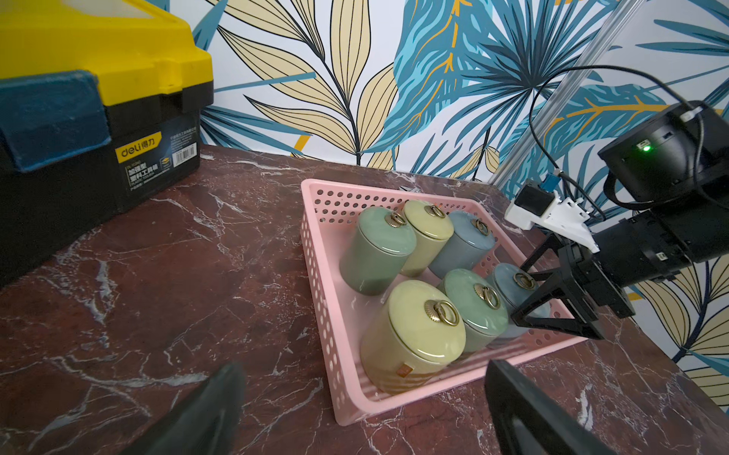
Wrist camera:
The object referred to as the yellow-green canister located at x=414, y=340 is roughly 11.4 centimetres long.
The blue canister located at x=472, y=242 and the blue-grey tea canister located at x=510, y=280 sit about 6.9 centimetres from each other.
